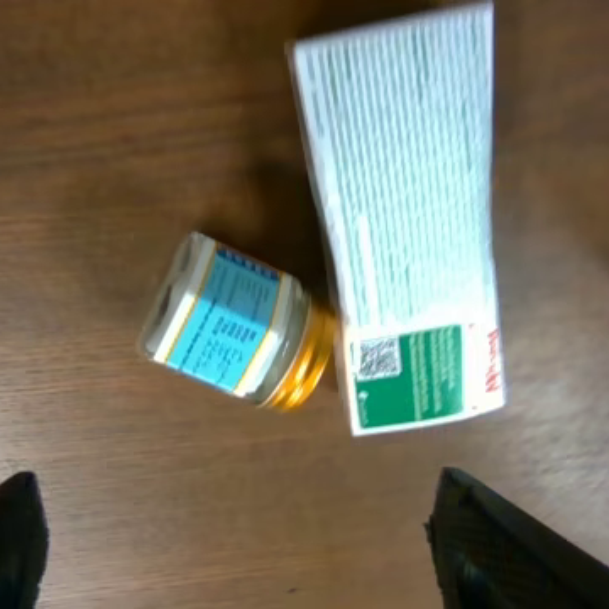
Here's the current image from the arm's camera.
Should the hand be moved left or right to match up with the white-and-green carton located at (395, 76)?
For the white-and-green carton located at (395, 76), it's right.

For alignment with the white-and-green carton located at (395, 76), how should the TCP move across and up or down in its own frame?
You'd move 4.0 cm right and 6.3 cm up.

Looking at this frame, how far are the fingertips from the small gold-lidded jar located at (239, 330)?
approx 6.4 cm

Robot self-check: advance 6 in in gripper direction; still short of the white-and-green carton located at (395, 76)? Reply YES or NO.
NO.

